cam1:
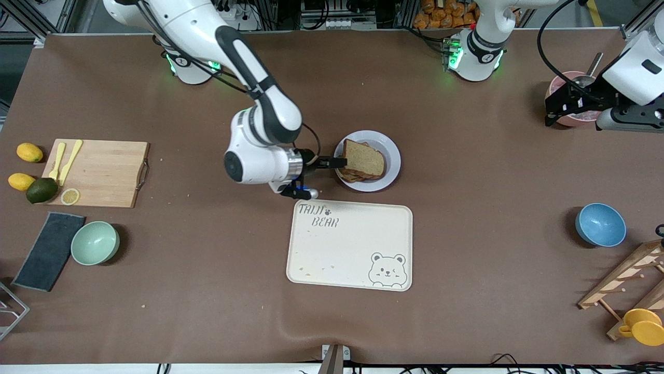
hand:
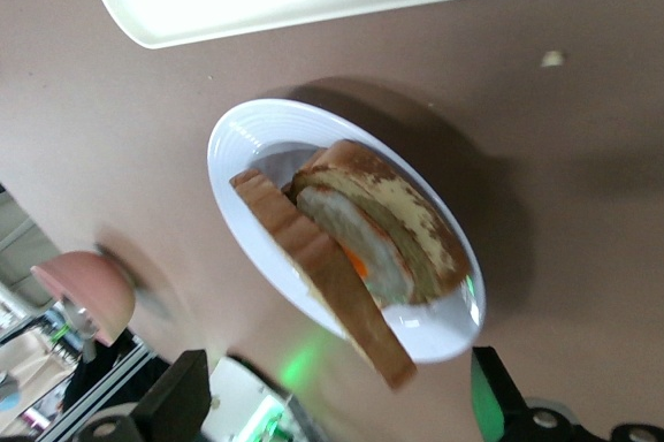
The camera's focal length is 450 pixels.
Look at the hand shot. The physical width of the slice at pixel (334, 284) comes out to 2.3 centimeters.
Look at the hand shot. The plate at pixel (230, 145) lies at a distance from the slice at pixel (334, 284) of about 13.8 centimeters.
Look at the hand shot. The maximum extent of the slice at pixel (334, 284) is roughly 15.0 centimeters.
